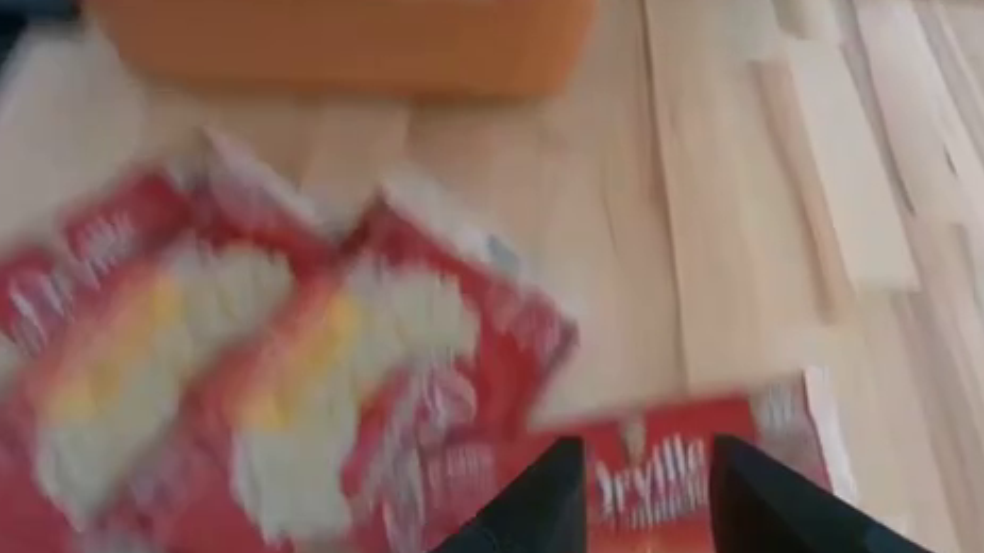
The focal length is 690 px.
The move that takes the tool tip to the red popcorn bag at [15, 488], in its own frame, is 205 millimeters left, 71 millimeters down and 101 millimeters forward.
